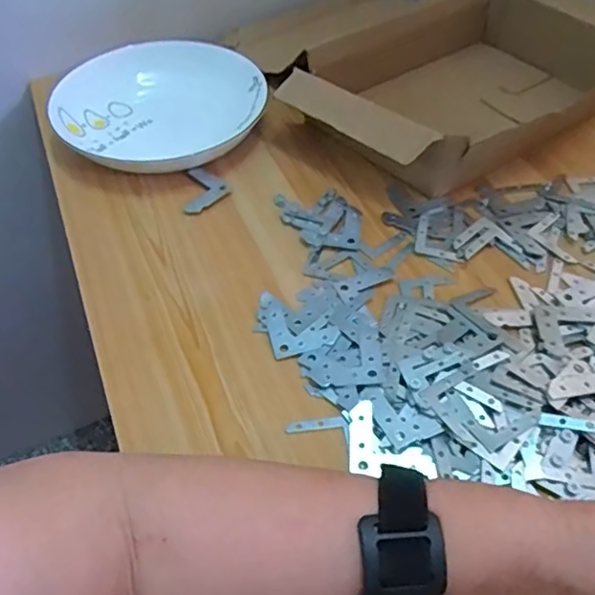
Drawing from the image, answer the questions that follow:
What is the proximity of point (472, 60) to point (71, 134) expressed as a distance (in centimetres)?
45.4

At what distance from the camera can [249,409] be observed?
0.368 meters

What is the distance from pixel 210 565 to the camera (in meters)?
0.242

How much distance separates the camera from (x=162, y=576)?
24.2cm

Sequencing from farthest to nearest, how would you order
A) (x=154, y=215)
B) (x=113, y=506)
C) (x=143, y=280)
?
1. (x=154, y=215)
2. (x=143, y=280)
3. (x=113, y=506)

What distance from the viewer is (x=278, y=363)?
38.7 centimetres

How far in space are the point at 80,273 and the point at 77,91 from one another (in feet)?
0.737

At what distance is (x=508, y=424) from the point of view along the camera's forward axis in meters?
0.349

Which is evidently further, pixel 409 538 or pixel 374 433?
pixel 374 433

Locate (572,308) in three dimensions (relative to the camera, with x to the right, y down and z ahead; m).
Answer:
(0.195, 0.008, 0.420)

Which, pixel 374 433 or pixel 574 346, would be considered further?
pixel 574 346

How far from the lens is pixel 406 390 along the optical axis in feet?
1.195

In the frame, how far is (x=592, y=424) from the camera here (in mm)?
350

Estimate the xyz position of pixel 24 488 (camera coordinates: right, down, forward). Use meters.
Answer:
(-0.112, 0.078, 0.228)

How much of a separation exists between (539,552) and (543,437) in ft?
0.370

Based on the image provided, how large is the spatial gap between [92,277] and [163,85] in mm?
243

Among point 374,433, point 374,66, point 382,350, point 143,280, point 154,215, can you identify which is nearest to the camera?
point 374,433

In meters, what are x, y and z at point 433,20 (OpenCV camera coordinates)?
(0.150, -0.306, 0.657)

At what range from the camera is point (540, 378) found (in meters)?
0.373

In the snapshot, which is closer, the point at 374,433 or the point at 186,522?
the point at 186,522

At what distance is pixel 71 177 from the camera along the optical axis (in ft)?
1.842

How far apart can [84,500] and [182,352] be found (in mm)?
175

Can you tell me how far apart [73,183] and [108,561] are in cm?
41.3
